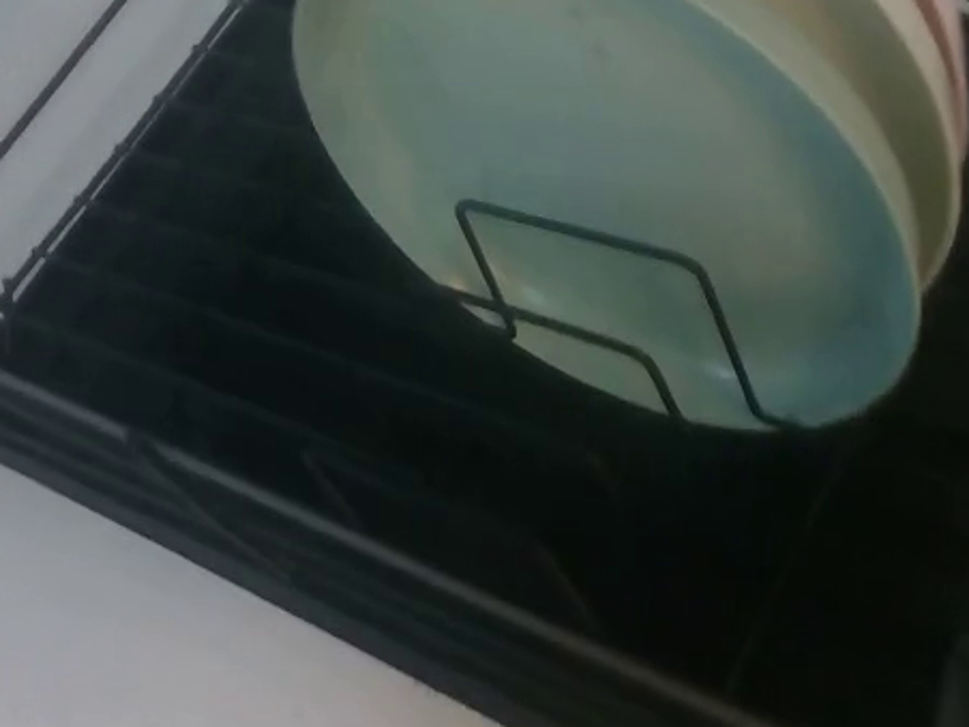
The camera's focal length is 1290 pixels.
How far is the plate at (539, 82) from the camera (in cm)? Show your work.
Physical size ~ 18.6 cm
Edges: (297, 51), (918, 298)
Size in the image = sqrt((918 - 297)**2 + (298 - 51)**2) = 668 px
Distance = focal length * physical size / size in the image = 1290 * 18.6 / 668 = 35.9 cm
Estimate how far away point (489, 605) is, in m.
0.39
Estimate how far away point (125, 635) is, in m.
0.47
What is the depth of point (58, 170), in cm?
58.6
